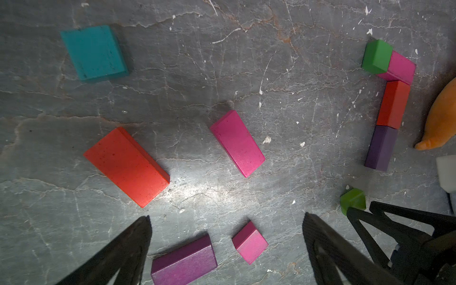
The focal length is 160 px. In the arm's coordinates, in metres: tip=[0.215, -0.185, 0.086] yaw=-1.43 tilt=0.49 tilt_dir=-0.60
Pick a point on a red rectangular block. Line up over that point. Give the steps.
Red rectangular block: pixel (117, 155)
Spot straight below the gripper: (203, 181)
Offset right in the image ~ -0.069 m
Offset up in the image ~ 0.033 m
Image right, in the arm's axes = (cos(yaw), sin(yaw)) = (cos(-1.43), sin(-1.43)) = (0.140, -0.990)
Image up, in the arm's axes = (-sin(yaw), cos(yaw)) = (0.990, 0.140)
Move = offset right * image right + offset up * image up = -0.069 * (0.140, -0.990) + 0.033 * (0.990, 0.140) = (0.023, 0.073) m
New position = tip + move = (0.215, -0.185) + (0.023, 0.073) = (0.238, -0.112) m
Distance to move = sqrt(0.023**2 + 0.073**2) = 0.077 m
Lined up before the move (within 0.02 m)? 0.077 >= 0.02, so no
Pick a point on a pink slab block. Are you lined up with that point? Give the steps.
Pink slab block: pixel (231, 134)
Spot straight below the gripper: (203, 181)
Offset right in the image ~ 0.025 m
Offset up in the image ~ 0.046 m
Image right, in the arm's axes = (cos(yaw), sin(yaw)) = (cos(-1.43), sin(-1.43)) = (0.140, -0.990)
Image up, in the arm's axes = (-sin(yaw), cos(yaw)) = (0.990, 0.140)
Move = offset right * image right + offset up * image up = 0.025 * (0.140, -0.990) + 0.046 * (0.990, 0.140) = (0.049, -0.018) m
New position = tip + move = (0.215, -0.185) + (0.049, -0.018) = (0.264, -0.203) m
Distance to move = sqrt(0.049**2 + (-0.018)**2) = 0.052 m
Lined up (within 0.02 m)? 0.052 >= 0.02, so no
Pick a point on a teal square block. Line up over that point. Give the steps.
Teal square block: pixel (92, 45)
Spot straight below the gripper: (203, 181)
Offset right in the image ~ -0.079 m
Offset up in the image ~ 0.107 m
Image right, in the arm's axes = (cos(yaw), sin(yaw)) = (cos(-1.43), sin(-1.43)) = (0.140, -0.990)
Image up, in the arm's axes = (-sin(yaw), cos(yaw)) = (0.990, 0.140)
Move = offset right * image right + offset up * image up = -0.079 * (0.140, -0.990) + 0.107 * (0.990, 0.140) = (0.095, 0.093) m
New position = tip + move = (0.215, -0.185) + (0.095, 0.093) = (0.310, -0.092) m
Distance to move = sqrt(0.095**2 + 0.093**2) = 0.133 m
Lined up before the move (within 0.02 m)? 0.133 >= 0.02, so no
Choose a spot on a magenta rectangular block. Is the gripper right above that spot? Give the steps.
Magenta rectangular block: pixel (249, 241)
Spot straight below the gripper: (203, 181)
Offset right in the image ~ 0.047 m
Offset up in the image ~ -0.067 m
Image right, in the arm's axes = (cos(yaw), sin(yaw)) = (cos(-1.43), sin(-1.43)) = (0.140, -0.990)
Image up, in the arm's axes = (-sin(yaw), cos(yaw)) = (0.990, 0.140)
Move = offset right * image right + offset up * image up = 0.047 * (0.140, -0.990) + (-0.067) * (0.990, 0.140) = (-0.060, -0.056) m
New position = tip + move = (0.215, -0.185) + (-0.060, -0.056) = (0.155, -0.241) m
Distance to move = sqrt((-0.060)**2 + (-0.056)**2) = 0.082 m
Lined up (within 0.02 m)? 0.082 >= 0.02, so no
